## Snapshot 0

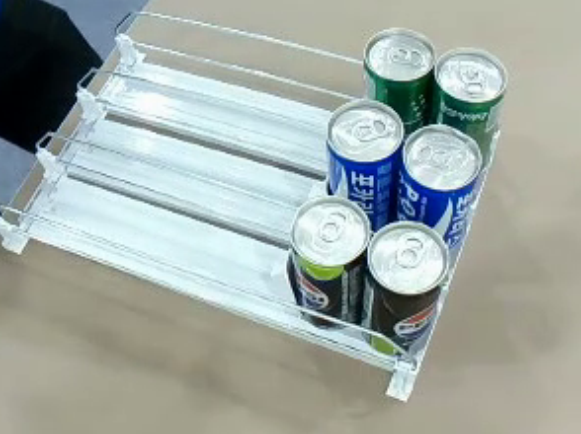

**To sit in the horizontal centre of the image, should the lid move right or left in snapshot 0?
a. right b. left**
b.

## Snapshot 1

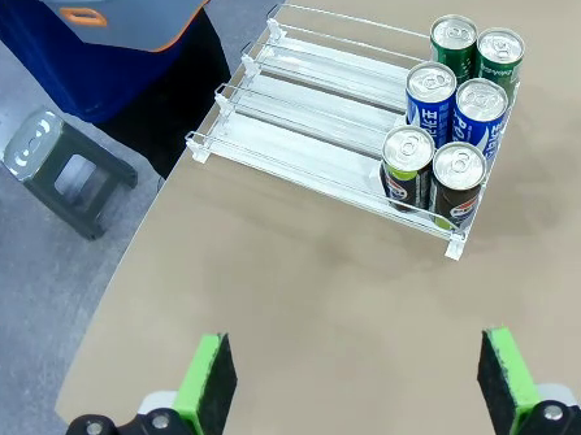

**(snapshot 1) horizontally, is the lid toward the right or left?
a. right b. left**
a.

